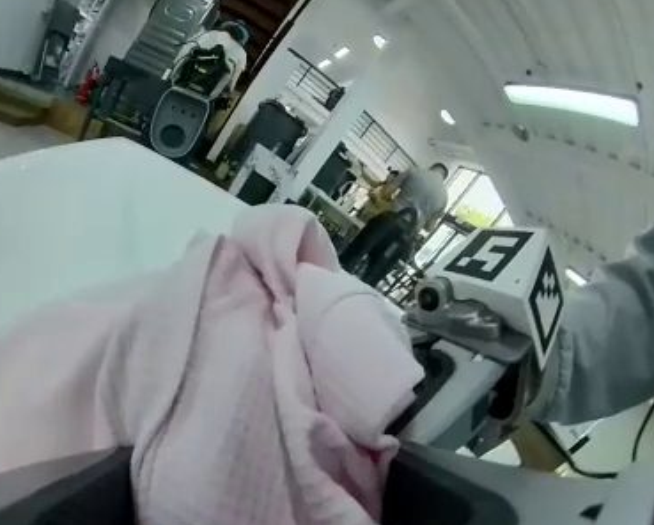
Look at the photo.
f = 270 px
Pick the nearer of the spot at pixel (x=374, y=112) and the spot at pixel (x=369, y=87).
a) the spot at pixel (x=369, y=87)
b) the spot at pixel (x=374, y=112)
a
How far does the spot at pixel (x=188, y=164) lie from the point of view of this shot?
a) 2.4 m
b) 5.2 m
a
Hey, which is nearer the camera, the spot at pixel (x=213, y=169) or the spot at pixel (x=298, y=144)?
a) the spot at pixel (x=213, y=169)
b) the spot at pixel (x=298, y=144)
a
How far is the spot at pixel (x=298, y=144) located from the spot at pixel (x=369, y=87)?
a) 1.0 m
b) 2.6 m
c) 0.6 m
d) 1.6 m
a
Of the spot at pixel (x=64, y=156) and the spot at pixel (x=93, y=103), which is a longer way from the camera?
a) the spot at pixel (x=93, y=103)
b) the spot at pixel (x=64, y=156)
a
